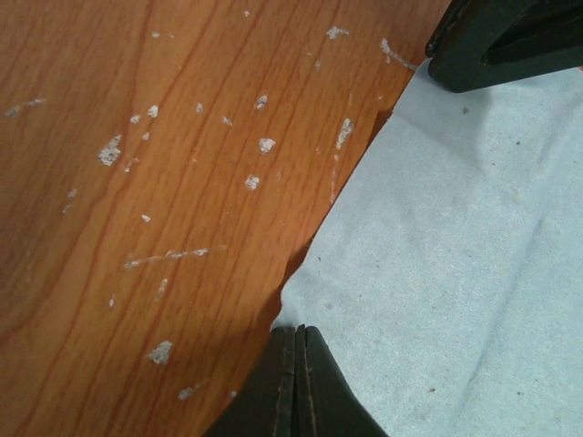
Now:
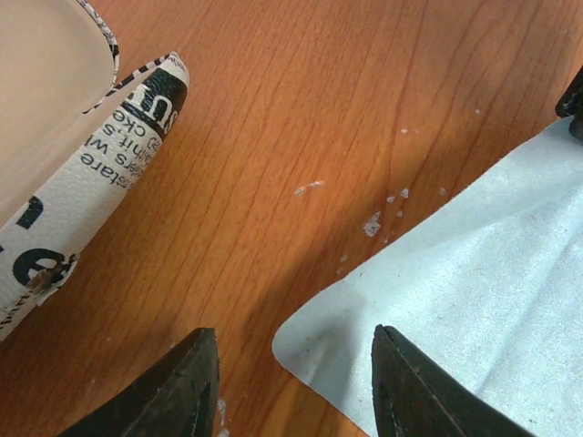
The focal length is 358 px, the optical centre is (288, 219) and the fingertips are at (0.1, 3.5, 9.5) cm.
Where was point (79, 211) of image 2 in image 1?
out of view
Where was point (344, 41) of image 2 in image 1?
out of view
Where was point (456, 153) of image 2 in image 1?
[219, 62]
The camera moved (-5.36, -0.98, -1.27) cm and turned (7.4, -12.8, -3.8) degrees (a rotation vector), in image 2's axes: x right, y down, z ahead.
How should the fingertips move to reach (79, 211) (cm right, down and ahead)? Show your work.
Match in image 1: out of view, so can't triangulate
Depth by eye ≈ 8.1 cm
Right of the camera = (x − centre x) × depth / focal length = (79 − 288) × 8.1 / 358 = -4.7 cm
Down from the camera = (y − centre y) × depth / focal length = (211 − 219) × 8.1 / 358 = -0.2 cm
From the fingertips = (right, down, depth) − fingertips = (-4.7, -0.2, 8.1) − (0.1, 3.5, 9.5) = (-4.8, -3.7, -1.4) cm
Would closing now pinch that exact spot? no
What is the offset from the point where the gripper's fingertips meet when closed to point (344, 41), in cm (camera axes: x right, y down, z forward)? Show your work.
Match in image 1: out of view, so can't triangulate
Depth by eye ≈ 14.2 cm
Right of the camera = (x − centre x) × depth / focal length = (344 − 288) × 14.2 / 358 = 2.2 cm
Down from the camera = (y − centre y) × depth / focal length = (41 − 219) × 14.2 / 358 = -7.1 cm
From the fingertips = (right, down, depth) − fingertips = (2.2, -7.1, 14.2) − (0.1, 3.5, 9.5) = (2.1, -10.6, 4.7) cm
Would closing now pinch that exact spot? no
